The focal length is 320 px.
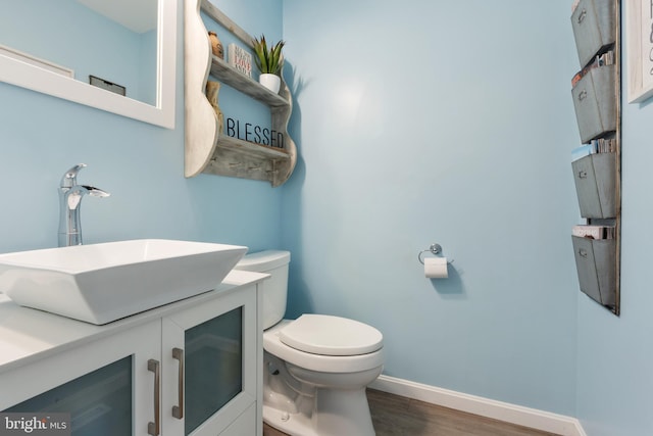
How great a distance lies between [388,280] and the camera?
71.7 inches

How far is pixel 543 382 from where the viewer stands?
5.00 ft

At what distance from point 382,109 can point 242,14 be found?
3.00ft

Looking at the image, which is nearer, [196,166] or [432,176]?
[196,166]

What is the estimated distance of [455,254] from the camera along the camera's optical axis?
1.68m

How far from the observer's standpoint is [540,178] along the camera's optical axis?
59.6 inches

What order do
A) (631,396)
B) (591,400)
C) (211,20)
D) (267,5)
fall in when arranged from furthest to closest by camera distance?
(267,5)
(211,20)
(591,400)
(631,396)

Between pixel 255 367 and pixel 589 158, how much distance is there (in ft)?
4.57

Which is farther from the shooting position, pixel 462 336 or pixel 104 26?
pixel 462 336

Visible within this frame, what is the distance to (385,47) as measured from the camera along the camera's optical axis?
1.81 meters

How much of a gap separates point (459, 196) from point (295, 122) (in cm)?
110

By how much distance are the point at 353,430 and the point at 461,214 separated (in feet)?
3.71

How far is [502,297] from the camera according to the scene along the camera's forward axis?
1.59 metres

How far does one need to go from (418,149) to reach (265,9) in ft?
4.10

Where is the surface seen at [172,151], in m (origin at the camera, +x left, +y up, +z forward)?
(0.64, 0.28, 1.34)

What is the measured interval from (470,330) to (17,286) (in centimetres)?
175

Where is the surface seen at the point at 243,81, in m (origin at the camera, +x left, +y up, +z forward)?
(0.41, 0.68, 1.59)

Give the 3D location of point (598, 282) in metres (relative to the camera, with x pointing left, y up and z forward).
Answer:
(-0.98, -0.23, 1.15)

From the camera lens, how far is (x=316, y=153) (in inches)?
79.0

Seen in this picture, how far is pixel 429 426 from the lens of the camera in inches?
61.0

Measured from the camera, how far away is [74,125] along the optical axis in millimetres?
1007

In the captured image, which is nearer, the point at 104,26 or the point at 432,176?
the point at 104,26

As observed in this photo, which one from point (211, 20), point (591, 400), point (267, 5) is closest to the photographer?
point (591, 400)
